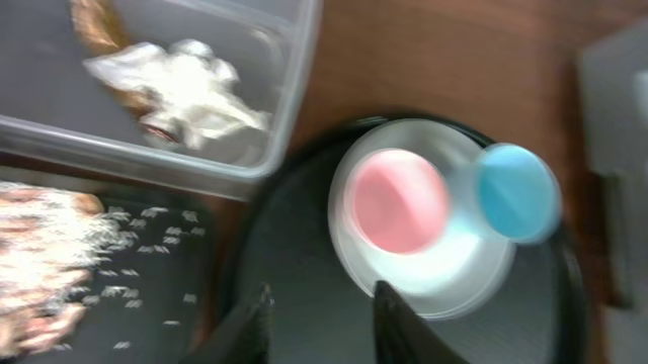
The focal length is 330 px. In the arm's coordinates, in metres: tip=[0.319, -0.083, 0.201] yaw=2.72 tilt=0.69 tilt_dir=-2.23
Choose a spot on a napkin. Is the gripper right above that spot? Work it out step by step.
Napkin: pixel (192, 86)
Going straight down, the gripper lands at: (278, 267)
Error right in the image ~ -0.078 m
Error up in the image ~ 0.145 m
Image right, in the arm's axes = (cos(yaw), sin(yaw)) = (cos(2.72), sin(2.72)) = (-0.912, 0.409)
Image up, in the arm's axes = (-sin(yaw), cos(yaw)) = (-0.409, -0.912)
Move = error right * image right + error up * image up = -0.078 * (-0.912, 0.409) + 0.145 * (-0.409, -0.912) = (0.012, -0.164) m
Target = tip + move = (0.319, -0.083) + (0.012, -0.164) = (0.331, -0.247) m
Length of the move = sqrt(0.012**2 + (-0.164)**2) = 0.164 m
Lined up (within 0.02 m)? 0.164 >= 0.02, so no
